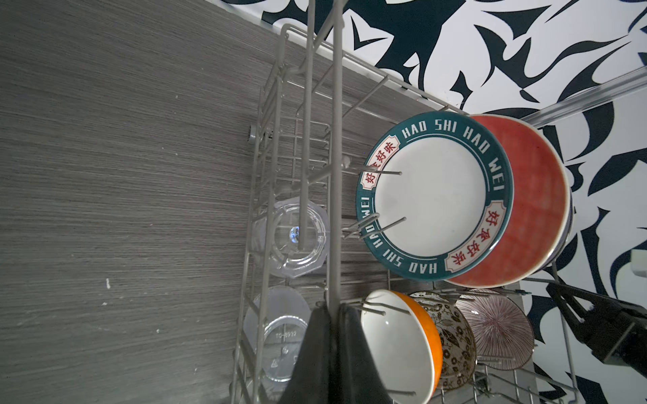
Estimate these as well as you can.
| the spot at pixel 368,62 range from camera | 48.2 centimeters. |
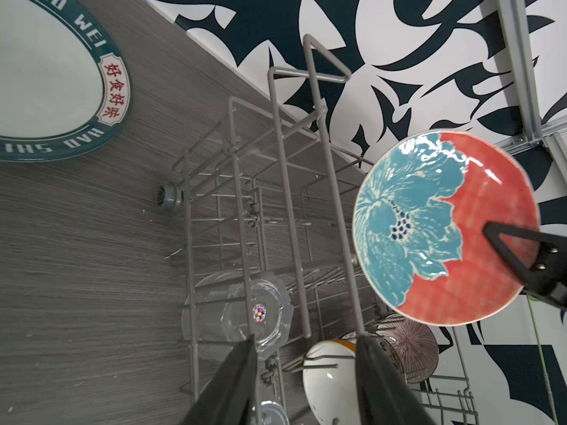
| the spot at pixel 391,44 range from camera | 47.9 centimeters. |
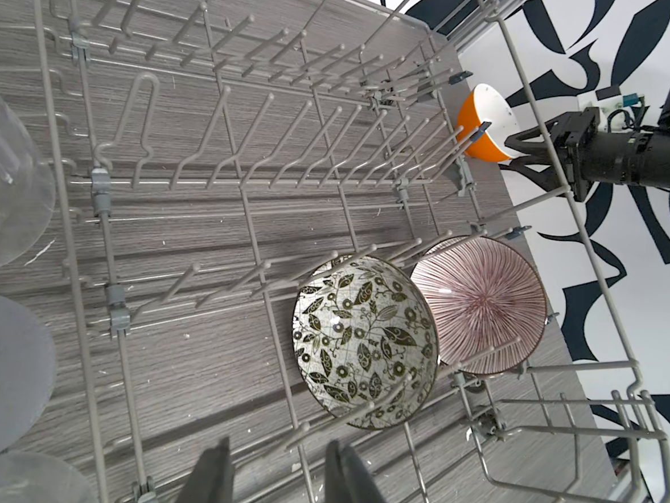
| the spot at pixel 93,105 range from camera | 27.6 centimeters. |
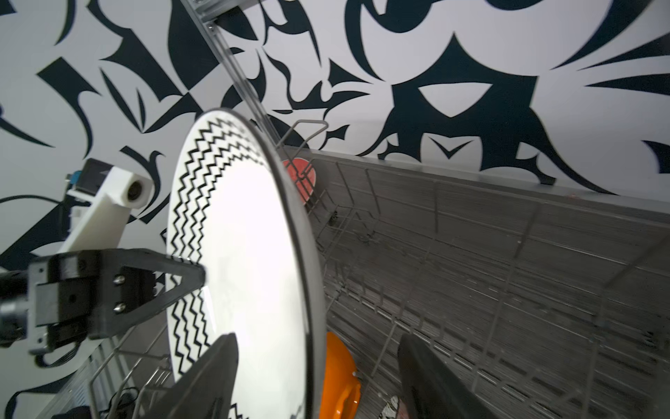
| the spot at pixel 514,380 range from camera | 29.8 centimeters. |
